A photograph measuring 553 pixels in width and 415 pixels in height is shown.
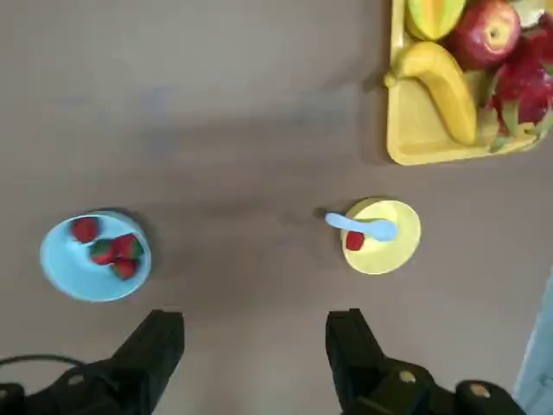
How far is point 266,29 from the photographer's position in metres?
0.40

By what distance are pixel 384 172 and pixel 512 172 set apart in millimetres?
233

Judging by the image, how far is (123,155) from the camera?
41.3cm

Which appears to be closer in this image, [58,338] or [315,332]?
[58,338]

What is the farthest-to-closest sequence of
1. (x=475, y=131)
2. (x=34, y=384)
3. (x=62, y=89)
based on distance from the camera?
(x=34, y=384), (x=475, y=131), (x=62, y=89)

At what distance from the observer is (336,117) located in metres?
0.45

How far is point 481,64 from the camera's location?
1.336 feet

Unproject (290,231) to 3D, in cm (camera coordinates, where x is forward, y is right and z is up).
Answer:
(49.8, 1.7, -3.0)

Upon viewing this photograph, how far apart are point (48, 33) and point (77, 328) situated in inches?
15.18

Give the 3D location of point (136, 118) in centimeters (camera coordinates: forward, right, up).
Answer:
(40.2, -17.2, 11.2)

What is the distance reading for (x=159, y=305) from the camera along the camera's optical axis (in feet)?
1.62

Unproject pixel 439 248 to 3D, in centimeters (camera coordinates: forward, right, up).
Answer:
(56.9, 27.4, -6.4)

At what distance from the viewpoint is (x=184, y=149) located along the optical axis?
426 mm

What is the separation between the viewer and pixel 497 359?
2.319 ft

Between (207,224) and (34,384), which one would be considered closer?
(207,224)

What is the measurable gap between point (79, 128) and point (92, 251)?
0.15 meters

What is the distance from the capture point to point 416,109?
470 millimetres

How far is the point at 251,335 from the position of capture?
54.8 cm

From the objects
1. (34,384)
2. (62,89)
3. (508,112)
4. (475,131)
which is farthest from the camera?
(34,384)

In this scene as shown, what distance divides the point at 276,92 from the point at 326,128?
8.2cm

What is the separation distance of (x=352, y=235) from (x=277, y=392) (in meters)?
0.34

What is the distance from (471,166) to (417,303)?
0.842ft
